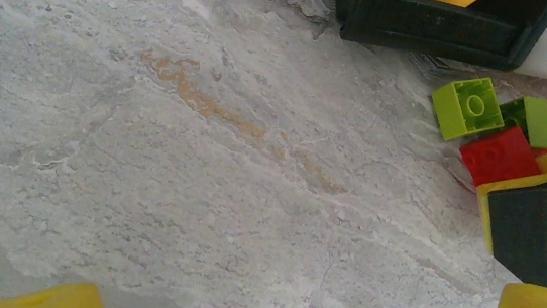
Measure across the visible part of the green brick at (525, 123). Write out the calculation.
True span ≈ 2.8 cm
Edges: (523, 97), (528, 143)
Span in the image = sqrt((528 - 523)^2 + (143 - 97)^2) = 46 px
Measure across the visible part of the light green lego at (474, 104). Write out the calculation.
True span ≈ 3.7 cm
Edges: (437, 114), (496, 99)
Span in the image = sqrt((496 - 437)^2 + (114 - 99)^2) = 61 px
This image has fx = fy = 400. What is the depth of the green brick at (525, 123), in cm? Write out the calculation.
Distance = focal length * true span / span in the image = 400 * 2.8 / 46 = 24.3 cm
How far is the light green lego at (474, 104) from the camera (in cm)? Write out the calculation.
Distance = focal length * true span / span in the image = 400 * 3.7 / 61 = 24.3 cm
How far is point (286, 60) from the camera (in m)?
0.220
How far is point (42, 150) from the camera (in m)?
0.170
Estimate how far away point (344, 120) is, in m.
0.226
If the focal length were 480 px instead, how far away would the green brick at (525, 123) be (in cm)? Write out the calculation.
Distance = focal length * true span / span in the image = 480 * 2.8 / 46 = 29.2 cm
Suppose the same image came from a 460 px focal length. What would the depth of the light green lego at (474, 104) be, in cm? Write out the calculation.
Distance = focal length * true span / span in the image = 460 * 3.7 / 61 = 27.9 cm
